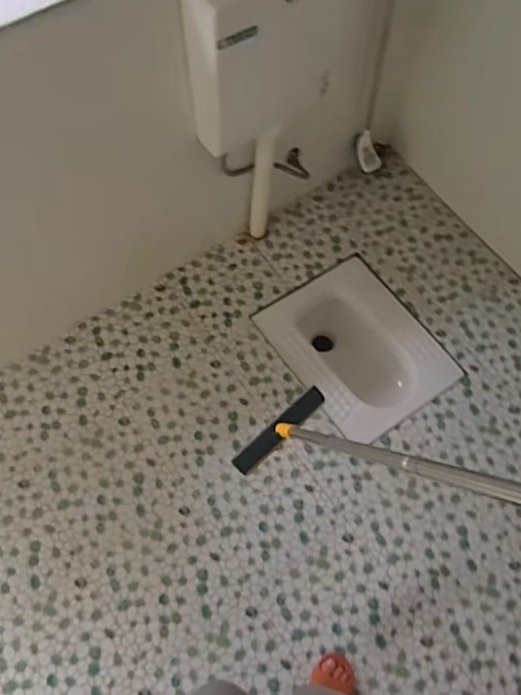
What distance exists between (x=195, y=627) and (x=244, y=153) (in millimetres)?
1196

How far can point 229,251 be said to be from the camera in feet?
5.673

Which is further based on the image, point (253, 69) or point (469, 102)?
point (469, 102)

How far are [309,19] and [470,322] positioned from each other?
928mm

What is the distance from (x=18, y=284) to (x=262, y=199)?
780 mm

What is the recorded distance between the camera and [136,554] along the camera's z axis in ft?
4.243

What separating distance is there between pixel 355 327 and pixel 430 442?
1.531 ft

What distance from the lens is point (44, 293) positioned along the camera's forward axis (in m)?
1.697

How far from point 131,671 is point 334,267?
4.178 ft

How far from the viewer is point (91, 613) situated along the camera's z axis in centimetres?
123.0

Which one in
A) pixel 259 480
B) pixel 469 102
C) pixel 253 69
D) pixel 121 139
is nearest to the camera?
pixel 253 69

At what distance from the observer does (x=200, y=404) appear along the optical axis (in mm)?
1492

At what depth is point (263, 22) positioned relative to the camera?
1.087 m

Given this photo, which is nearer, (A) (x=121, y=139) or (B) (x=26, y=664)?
(B) (x=26, y=664)

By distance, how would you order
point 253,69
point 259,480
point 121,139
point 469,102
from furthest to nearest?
point 469,102, point 121,139, point 259,480, point 253,69

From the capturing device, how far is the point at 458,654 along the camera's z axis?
120.0cm

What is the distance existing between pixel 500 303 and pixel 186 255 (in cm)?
99.3

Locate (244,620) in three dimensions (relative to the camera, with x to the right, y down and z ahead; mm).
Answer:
(-41, 670, 1226)

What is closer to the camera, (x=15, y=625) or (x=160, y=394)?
(x=15, y=625)

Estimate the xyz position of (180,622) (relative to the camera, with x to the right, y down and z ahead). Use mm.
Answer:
(-195, 673, 1220)

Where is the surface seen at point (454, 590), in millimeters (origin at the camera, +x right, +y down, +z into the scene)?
(491, 617, 1270)

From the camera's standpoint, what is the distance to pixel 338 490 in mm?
1388

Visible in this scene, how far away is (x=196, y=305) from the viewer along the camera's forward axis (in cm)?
163.5
